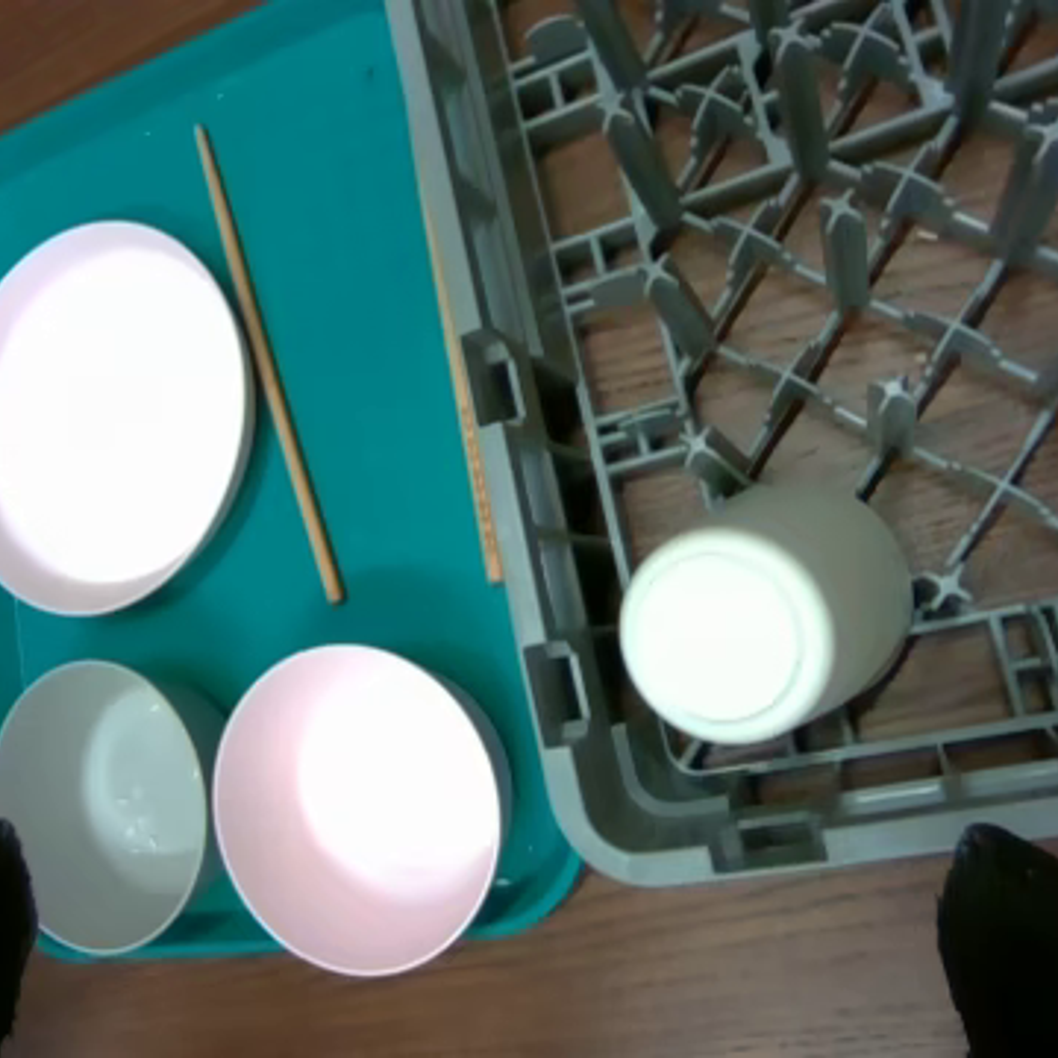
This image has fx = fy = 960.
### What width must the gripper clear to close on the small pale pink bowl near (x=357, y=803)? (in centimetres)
Roughly 11.1cm

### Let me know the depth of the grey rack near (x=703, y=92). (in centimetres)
Roughly 34.5cm

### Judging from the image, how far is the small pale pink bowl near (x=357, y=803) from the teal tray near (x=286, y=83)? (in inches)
Roughly 12.8in

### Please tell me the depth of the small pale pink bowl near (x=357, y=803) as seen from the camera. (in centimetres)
Roughly 39.0cm

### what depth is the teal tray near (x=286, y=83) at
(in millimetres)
Roughly 443mm

